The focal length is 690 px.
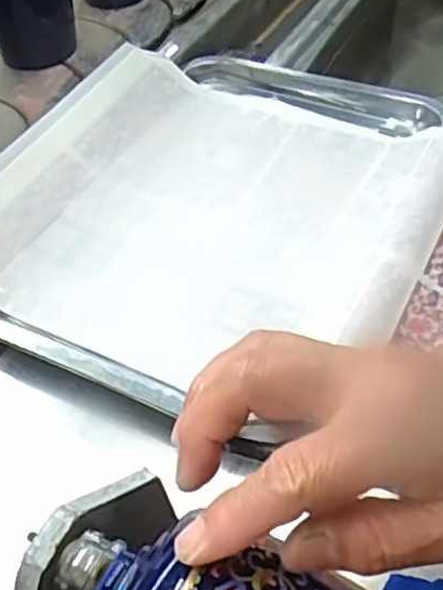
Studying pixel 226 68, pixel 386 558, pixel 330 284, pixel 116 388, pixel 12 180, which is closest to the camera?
pixel 386 558

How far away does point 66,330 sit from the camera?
46.6 centimetres

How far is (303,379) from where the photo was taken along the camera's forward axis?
0.221 meters

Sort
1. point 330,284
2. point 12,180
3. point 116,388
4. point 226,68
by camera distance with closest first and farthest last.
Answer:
point 116,388, point 330,284, point 12,180, point 226,68

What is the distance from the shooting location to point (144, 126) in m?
0.591

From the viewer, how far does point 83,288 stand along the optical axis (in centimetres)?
49.5

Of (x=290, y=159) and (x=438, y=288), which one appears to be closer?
(x=438, y=288)

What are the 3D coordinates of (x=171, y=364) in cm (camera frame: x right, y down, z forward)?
(-3.2, 4.4, 44.6)

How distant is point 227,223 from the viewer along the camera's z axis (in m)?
0.525

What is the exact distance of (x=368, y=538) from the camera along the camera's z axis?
21.6 centimetres

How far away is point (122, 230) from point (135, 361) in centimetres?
12.1

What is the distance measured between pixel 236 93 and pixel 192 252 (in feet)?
0.633

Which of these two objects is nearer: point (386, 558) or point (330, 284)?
point (386, 558)

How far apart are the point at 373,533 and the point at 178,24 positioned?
0.581 metres

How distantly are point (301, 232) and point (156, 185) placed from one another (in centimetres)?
12.8

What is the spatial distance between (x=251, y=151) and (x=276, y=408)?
379 mm

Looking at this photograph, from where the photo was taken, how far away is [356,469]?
0.669ft

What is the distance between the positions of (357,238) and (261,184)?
0.100 m

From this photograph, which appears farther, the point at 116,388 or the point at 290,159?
the point at 290,159

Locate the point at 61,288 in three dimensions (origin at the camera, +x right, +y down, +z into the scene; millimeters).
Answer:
(-113, -5, 494)

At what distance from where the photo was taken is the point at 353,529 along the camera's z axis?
0.217 m

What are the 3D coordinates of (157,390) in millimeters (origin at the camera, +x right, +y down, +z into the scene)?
(-37, 56, 411)

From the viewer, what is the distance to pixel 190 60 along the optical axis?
64.6cm
